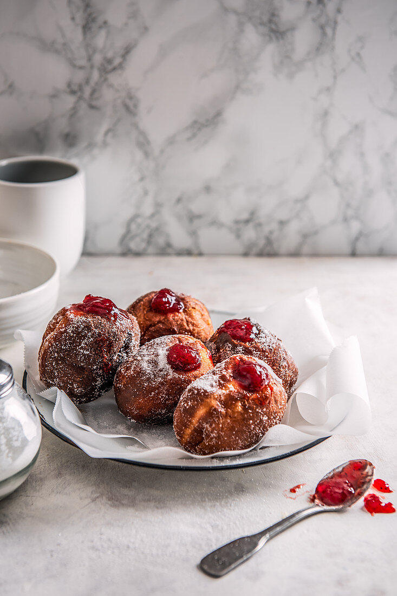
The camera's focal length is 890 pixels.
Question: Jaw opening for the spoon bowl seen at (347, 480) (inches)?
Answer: 1 in or so.

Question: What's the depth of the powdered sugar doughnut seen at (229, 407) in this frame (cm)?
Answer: It's 59 cm away.

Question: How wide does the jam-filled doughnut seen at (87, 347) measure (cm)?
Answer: Best guess: 7 cm.

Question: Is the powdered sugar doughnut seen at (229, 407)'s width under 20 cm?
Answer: yes

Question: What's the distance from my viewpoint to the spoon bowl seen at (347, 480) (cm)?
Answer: Close to 59 cm.

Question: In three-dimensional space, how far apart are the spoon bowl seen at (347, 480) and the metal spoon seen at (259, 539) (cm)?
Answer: roughly 9 cm

